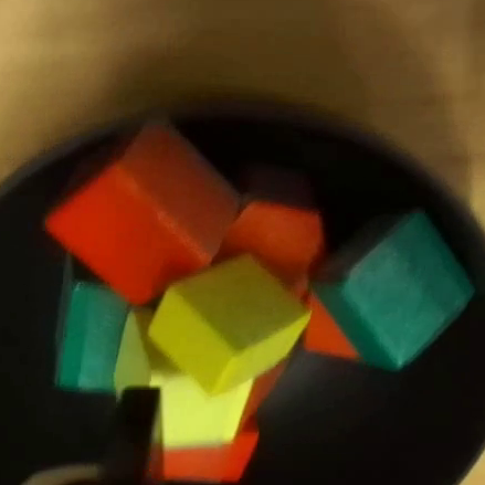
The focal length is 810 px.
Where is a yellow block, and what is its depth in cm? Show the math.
Pixel: (230, 322)
Edges: (177, 372), (273, 275)
Size in the image = √((273 − 177)² + (372 − 275)²) = 136 px
Actual size ≈ 4.0 cm
Distance from the camera = focal length × actual size ÷ size in the image = 810 × 4.0 ÷ 136 = 23.8 cm
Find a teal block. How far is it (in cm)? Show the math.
Pixel: (400, 291)
Edges: (342, 331), (450, 250)
Size in the image = √((450 − 342)² + (331 − 250)²) = 135 px
Actual size ≈ 3.9 cm
Distance from the camera = focal length × actual size ÷ size in the image = 810 × 3.9 ÷ 135 = 23.4 cm
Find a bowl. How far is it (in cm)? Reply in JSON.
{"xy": [383, 452], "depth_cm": 28.1}
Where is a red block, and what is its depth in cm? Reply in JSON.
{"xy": [145, 215], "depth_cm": 21.5}
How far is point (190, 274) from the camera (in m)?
0.23
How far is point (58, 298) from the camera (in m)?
0.27
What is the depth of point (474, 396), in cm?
26.0
